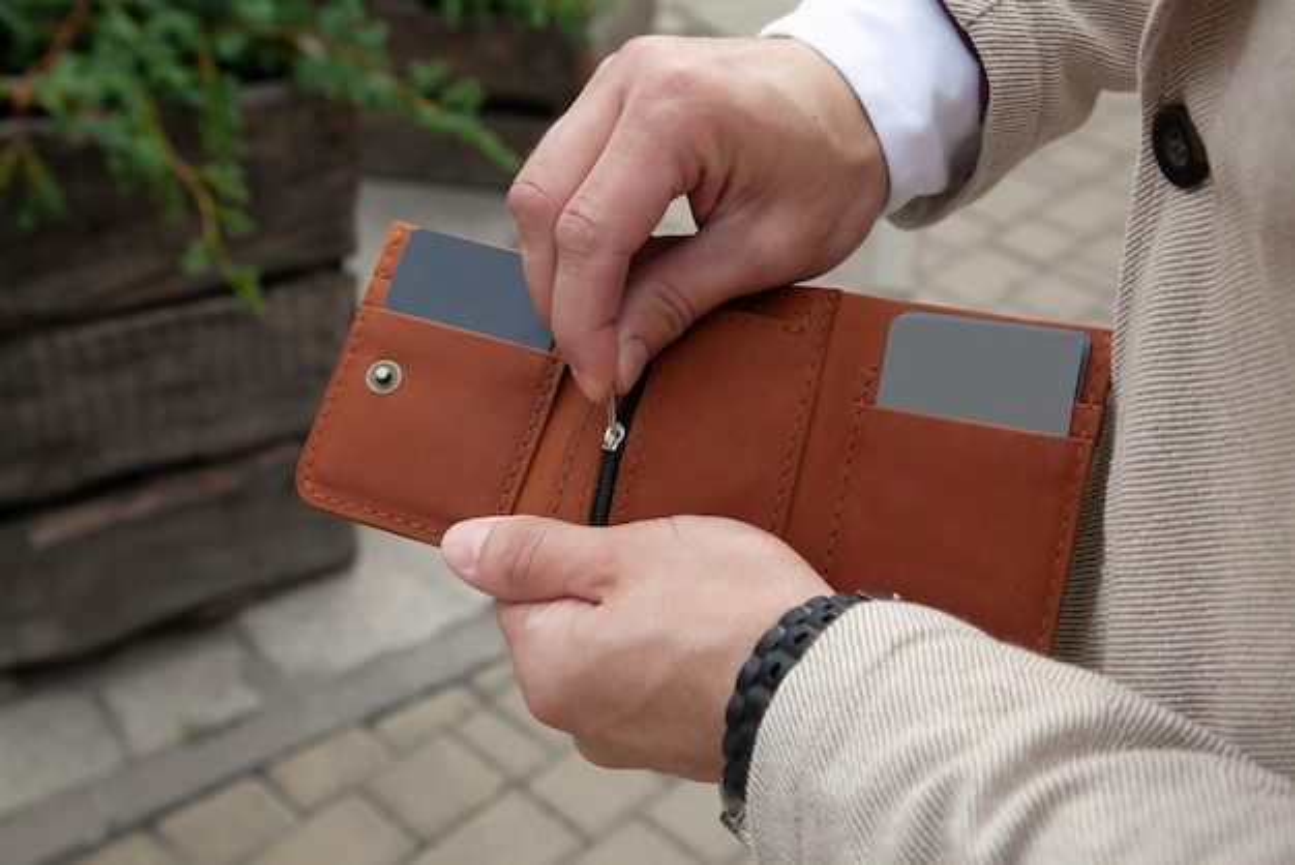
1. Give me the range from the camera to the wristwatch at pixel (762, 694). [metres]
That's 0.537 m.
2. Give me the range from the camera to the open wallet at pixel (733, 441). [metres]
That's 0.616 m.
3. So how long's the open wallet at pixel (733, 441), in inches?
Maybe 8.7 in.
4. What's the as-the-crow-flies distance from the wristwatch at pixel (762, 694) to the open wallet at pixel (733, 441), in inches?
Somewhere around 4.0 in.
